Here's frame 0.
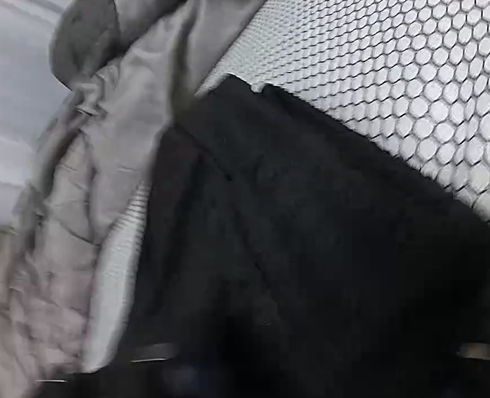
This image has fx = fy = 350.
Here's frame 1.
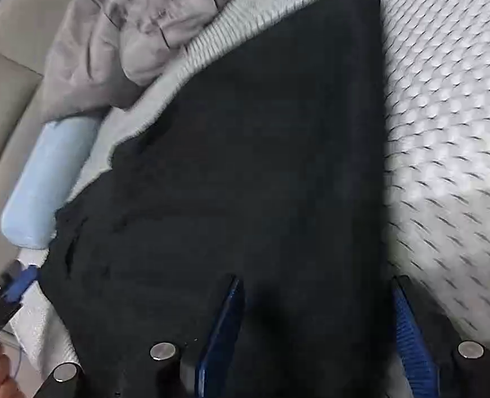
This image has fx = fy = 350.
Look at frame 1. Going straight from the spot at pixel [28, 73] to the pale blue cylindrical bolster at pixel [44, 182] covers 852 millimetres.
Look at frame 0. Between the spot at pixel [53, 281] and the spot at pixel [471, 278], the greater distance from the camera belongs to the spot at pixel [53, 281].
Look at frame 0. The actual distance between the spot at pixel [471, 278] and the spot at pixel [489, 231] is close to 16 millimetres.
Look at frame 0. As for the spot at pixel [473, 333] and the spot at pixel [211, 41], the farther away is the spot at pixel [211, 41].
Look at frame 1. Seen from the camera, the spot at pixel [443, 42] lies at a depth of 142 millimetres.
